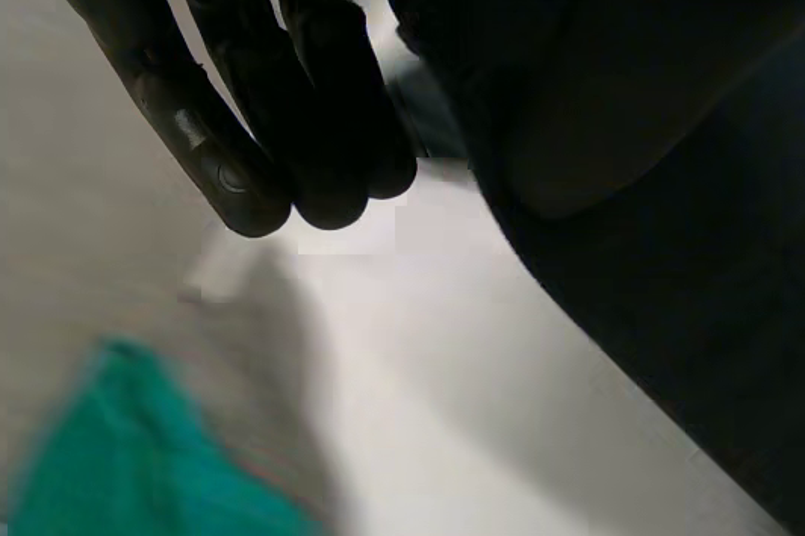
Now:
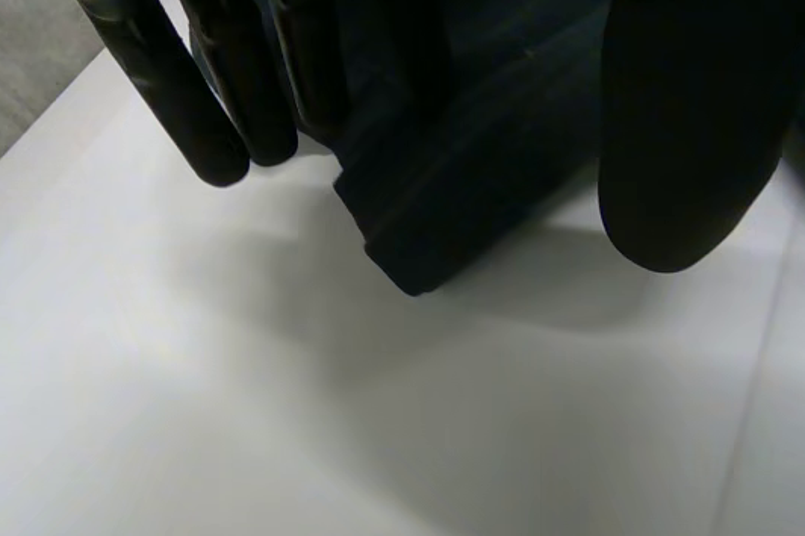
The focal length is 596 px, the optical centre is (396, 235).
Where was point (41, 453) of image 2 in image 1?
[398, 291]
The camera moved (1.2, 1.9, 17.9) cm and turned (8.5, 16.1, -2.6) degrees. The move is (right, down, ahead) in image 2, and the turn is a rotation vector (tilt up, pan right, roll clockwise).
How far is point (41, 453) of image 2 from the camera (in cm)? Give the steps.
Match in image 1: (398, 291)
Lens distortion: small
Corrected for the turn = (398, 291) rotated by (-8.5, -16.1, 2.6) degrees = (219, 383)
Shift in x = 219 - 41 = 178 px
Pixels from centre = 219 - 396 = -177 px
Depth = (focal length × move right - pixels from centre × move ahead) / shift = (596 × 1.2 - (-177) × 17.9) / 178 = (715.2 - (-3168.3)) / 178 = 3883.5 / 178 = 21.8 cm
